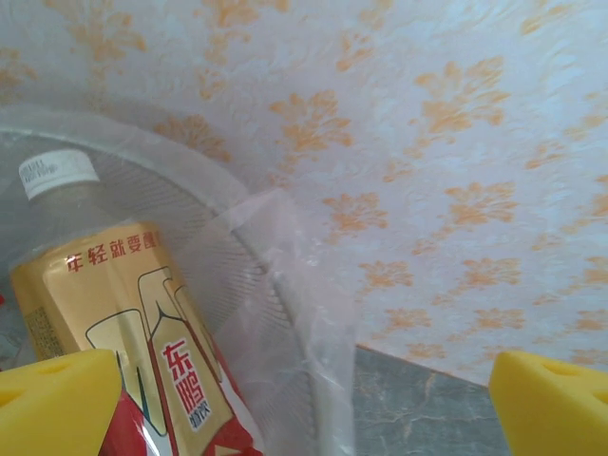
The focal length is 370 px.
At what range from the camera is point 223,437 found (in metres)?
0.168

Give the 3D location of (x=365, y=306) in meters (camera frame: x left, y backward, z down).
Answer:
(-0.076, -0.431, 0.089)

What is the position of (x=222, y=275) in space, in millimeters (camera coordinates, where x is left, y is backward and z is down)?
(41, -201, 25)

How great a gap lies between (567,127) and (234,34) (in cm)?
20.5

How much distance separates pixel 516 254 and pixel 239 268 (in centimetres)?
25.0

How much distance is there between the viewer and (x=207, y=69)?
23.4 cm

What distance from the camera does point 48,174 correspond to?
0.169m

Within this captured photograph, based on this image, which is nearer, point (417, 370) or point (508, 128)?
point (508, 128)

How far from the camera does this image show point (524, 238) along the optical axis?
0.302 m

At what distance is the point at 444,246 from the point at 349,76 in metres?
0.178

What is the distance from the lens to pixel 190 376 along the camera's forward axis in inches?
6.47

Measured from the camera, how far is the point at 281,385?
6.88 inches

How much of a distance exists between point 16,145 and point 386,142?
0.208 m

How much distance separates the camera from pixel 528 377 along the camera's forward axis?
0.079 meters

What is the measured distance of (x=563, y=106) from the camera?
0.696 ft

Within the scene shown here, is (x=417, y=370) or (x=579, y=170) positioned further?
(x=417, y=370)

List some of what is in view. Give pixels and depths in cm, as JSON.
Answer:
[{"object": "gold-label bottle", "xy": [104, 313], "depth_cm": 15.2}]

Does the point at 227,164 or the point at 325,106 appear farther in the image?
the point at 227,164
